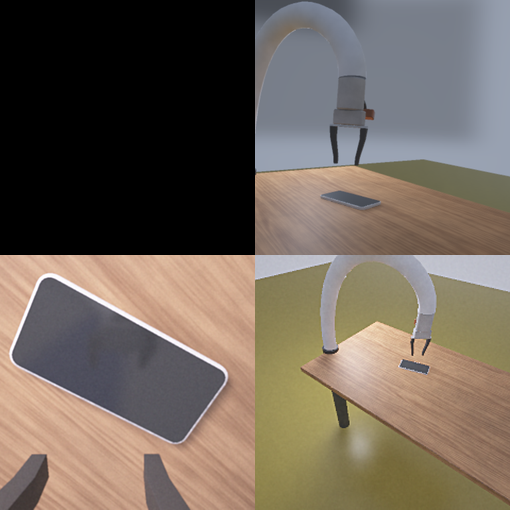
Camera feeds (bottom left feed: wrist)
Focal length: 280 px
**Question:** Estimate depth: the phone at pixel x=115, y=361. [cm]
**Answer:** Approximately 20.7 centimeters.

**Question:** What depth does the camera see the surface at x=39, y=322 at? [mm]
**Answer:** It's 199 millimeters away.

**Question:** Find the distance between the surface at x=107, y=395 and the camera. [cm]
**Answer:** It's roughly 21.7 centimeters from the lens.

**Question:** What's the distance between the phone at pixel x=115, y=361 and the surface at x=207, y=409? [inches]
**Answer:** They're about 3.2 inches apart.

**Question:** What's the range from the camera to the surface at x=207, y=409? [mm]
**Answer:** I'd say 220 millimeters.

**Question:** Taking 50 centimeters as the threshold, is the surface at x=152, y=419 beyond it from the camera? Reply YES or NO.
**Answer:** NO.

